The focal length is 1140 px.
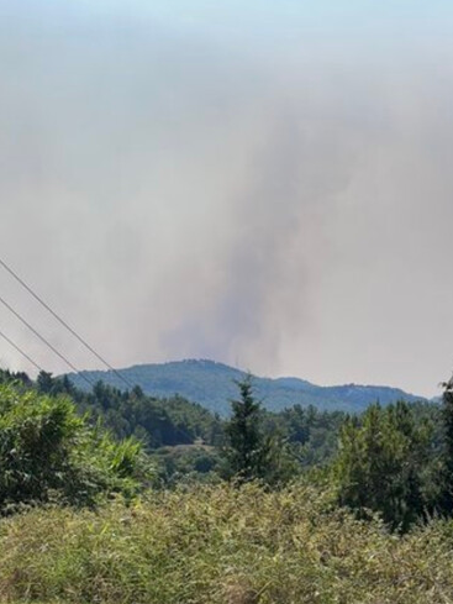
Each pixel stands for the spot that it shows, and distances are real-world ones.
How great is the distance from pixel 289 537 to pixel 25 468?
551 cm

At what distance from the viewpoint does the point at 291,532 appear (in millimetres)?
10216

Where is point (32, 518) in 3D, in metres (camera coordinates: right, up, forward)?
(-2.04, -2.28, 11.91)

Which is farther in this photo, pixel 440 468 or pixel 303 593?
pixel 440 468

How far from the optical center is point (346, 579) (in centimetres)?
918

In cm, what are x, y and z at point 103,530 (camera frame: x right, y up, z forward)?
(-124, -230, 1141)

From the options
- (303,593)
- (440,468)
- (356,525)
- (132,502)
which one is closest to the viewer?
(303,593)

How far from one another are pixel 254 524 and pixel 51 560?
2001 millimetres

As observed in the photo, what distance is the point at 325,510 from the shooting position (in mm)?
11774

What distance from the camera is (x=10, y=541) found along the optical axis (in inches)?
446

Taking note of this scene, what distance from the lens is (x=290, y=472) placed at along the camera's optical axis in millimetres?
49180

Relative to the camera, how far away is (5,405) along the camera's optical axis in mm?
15269

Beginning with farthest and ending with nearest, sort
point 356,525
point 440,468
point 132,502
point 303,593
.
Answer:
1. point 440,468
2. point 132,502
3. point 356,525
4. point 303,593

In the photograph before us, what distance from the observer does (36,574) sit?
35.2 feet

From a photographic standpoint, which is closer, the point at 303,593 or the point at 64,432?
the point at 303,593

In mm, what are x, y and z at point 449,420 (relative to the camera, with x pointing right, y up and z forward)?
(9999, -5322, 51464)

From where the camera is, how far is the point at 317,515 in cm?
1115

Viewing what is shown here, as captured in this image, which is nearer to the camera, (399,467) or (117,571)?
(117,571)

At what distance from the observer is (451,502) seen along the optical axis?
4573 centimetres

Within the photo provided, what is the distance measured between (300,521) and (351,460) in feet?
162

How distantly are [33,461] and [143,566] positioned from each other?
479 centimetres

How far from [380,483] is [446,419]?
8738mm

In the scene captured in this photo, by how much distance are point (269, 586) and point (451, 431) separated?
143ft
